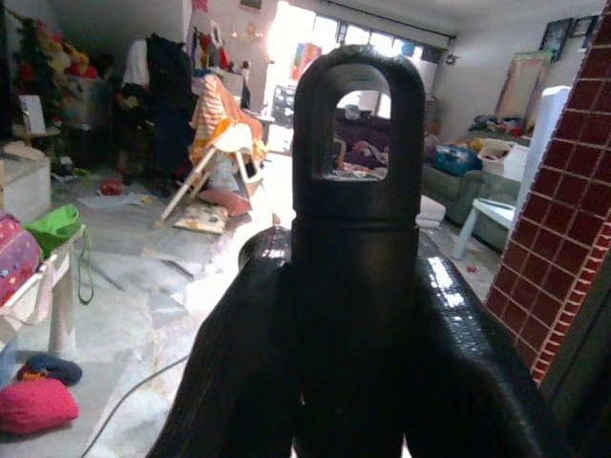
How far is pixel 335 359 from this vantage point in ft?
0.221

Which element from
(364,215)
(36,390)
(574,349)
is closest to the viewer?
(364,215)

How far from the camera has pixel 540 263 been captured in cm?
67.7

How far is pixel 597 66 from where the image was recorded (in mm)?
622

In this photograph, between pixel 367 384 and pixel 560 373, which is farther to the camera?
pixel 560 373

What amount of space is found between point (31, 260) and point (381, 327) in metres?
0.968

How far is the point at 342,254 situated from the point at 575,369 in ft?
2.525

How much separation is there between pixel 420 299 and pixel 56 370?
1.250 meters

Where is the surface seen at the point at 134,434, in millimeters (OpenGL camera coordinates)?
(-428, -529, -963)

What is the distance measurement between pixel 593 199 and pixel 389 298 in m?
0.693

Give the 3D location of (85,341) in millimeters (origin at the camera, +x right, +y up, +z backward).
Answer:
(-696, -373, -1219)

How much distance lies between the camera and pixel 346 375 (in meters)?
0.068

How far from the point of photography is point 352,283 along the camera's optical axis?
64 mm

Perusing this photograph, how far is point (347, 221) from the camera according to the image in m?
0.063

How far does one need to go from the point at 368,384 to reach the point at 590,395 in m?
0.810

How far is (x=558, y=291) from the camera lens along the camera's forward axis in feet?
2.091

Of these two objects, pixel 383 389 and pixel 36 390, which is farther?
pixel 36 390

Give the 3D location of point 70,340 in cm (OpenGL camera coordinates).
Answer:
(-68.5, -34.0, -112.3)

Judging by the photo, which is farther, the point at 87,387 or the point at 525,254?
the point at 87,387

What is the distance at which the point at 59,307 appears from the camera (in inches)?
41.75

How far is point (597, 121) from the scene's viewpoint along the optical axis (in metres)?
0.612

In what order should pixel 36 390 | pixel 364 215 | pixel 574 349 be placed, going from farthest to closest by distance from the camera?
pixel 36 390
pixel 574 349
pixel 364 215

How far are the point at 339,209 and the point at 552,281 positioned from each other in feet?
2.386
